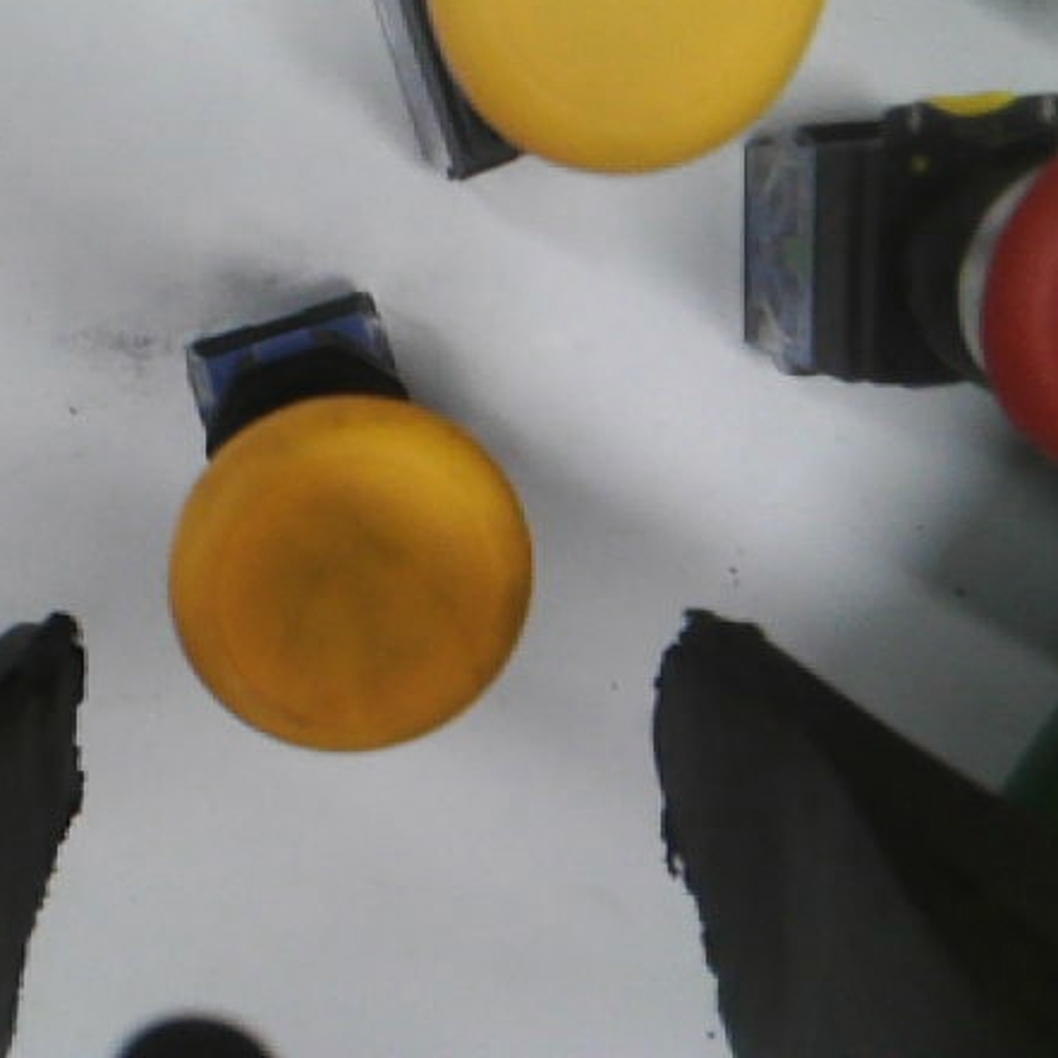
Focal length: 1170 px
[request] The yellow button at <353, 542> width?
[reply] 0.037 m
[request] What distance is the yellow button at <353, 542> from the camera at?
[reply] 0.119 m
